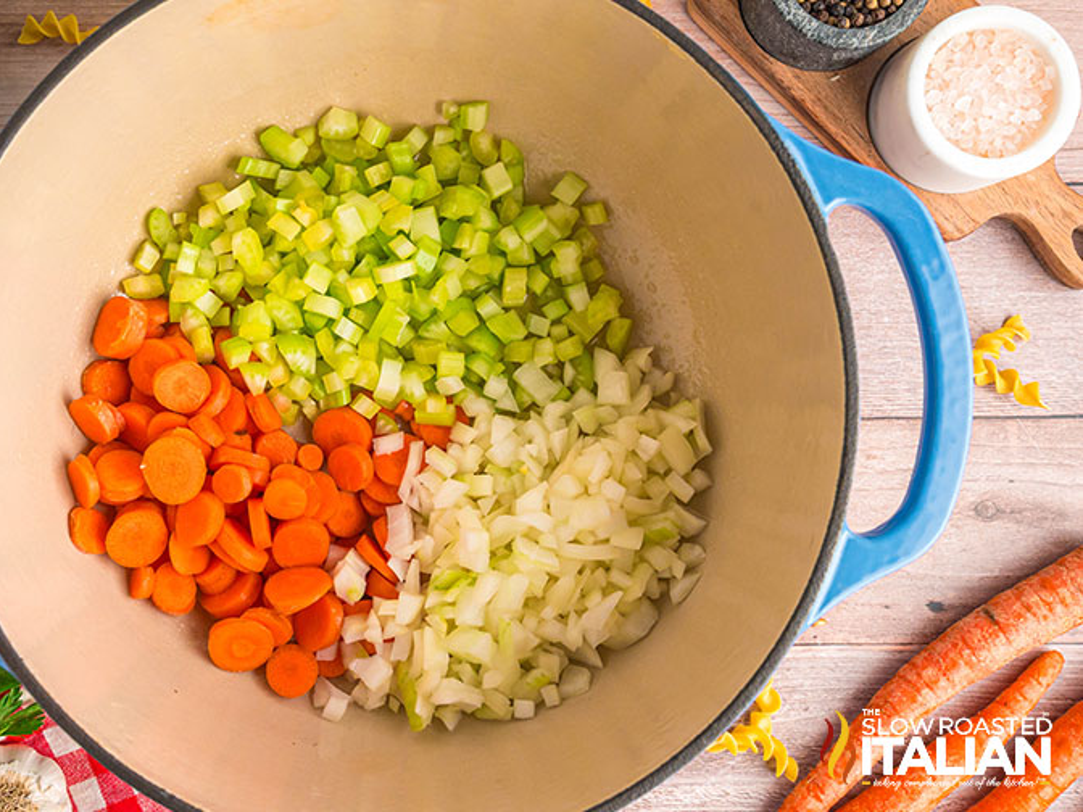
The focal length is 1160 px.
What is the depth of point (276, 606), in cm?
39.0
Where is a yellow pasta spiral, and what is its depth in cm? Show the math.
Location: (759, 735)
Edges: (748, 714), (790, 780)
Apparent size = sqrt((790 - 748)^2 + (780 - 714)^2) = 78 px
Physical size ≈ 2.9 cm
Depth = focal length * physical size / apparent size = 1160 * 2.9 / 78 = 43.1 cm
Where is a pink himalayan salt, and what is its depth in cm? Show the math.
Location: (990, 92)
Edges: (941, 47), (1038, 134)
Apparent size = sqrt((1038 - 941)^2 + (134 - 47)^2) = 130 px
Physical size ≈ 4.5 cm
Depth = focal length * physical size / apparent size = 1160 * 4.5 / 130 = 40.2 cm
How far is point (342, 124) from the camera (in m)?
0.401
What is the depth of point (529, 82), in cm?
38.4
